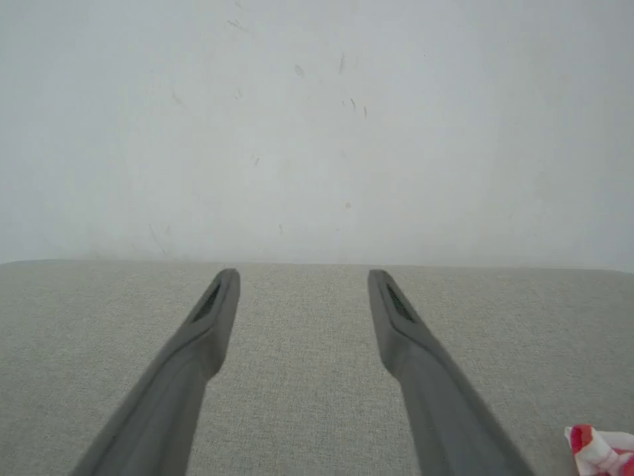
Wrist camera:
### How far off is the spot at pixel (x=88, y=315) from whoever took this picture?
Approx. 36.9 cm

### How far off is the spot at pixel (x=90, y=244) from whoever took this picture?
Approx. 68.6 cm

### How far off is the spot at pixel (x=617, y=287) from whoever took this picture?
Approx. 40.3 cm

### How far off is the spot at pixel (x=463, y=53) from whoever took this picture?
Approx. 43.8 cm

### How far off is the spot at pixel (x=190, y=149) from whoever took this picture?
Approx. 55.0 cm

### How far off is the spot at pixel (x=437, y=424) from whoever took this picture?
Approx. 6.3 cm

